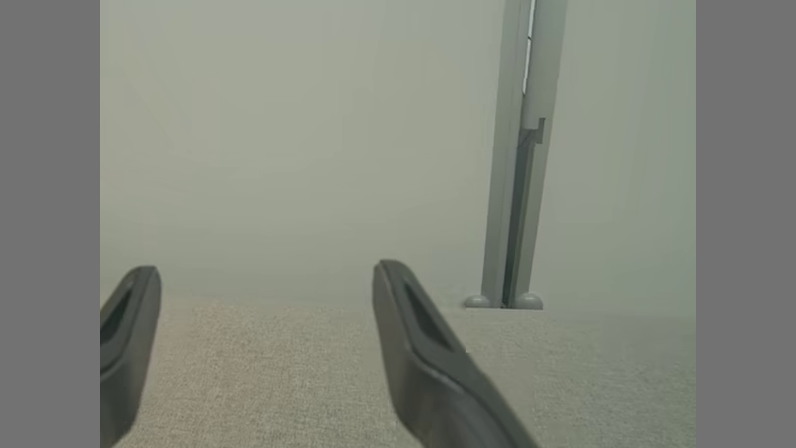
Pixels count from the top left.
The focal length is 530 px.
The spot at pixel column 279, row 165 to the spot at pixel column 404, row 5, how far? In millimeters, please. It's about 269 mm.
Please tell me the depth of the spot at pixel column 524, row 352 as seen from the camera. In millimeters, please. Around 457 mm.
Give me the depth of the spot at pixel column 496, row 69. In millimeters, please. The depth is 739 mm.
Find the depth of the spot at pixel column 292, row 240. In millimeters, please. Somewhere near 797 mm.
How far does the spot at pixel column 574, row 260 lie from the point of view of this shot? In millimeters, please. Estimated at 834 mm.
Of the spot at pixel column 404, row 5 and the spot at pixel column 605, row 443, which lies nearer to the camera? The spot at pixel column 605, row 443 is nearer the lens.
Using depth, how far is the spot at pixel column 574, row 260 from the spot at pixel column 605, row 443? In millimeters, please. It's about 499 mm.
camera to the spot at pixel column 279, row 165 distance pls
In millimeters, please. Roughly 760 mm from the viewpoint.
